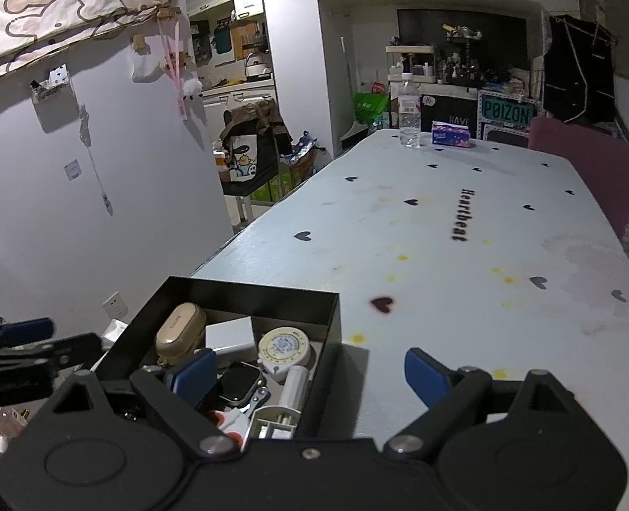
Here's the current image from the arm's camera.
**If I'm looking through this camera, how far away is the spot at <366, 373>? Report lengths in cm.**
29.2 cm.

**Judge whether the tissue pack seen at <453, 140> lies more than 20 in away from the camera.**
Yes.

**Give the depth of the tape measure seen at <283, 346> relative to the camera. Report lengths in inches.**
12.0 in.

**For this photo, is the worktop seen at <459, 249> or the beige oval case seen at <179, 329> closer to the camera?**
The beige oval case.

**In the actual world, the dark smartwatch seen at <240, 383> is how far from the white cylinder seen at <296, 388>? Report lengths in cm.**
5.7 cm.

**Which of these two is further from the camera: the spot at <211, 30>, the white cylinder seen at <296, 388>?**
The spot at <211, 30>.

